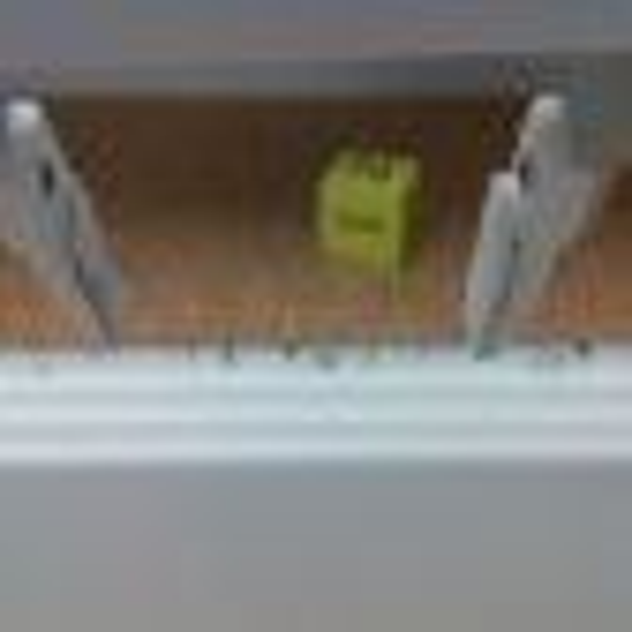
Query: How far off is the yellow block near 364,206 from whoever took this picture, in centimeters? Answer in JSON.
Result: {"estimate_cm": 32.4}
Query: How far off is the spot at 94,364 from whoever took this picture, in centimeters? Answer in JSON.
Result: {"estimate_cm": 28.1}
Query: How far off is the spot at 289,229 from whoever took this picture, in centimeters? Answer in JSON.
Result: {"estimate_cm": 35.4}
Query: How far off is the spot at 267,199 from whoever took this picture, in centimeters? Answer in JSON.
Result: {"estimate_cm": 38.2}
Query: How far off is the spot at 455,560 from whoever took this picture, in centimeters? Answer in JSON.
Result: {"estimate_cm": 27.1}
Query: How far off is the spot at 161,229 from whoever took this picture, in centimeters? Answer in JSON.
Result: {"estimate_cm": 35.4}
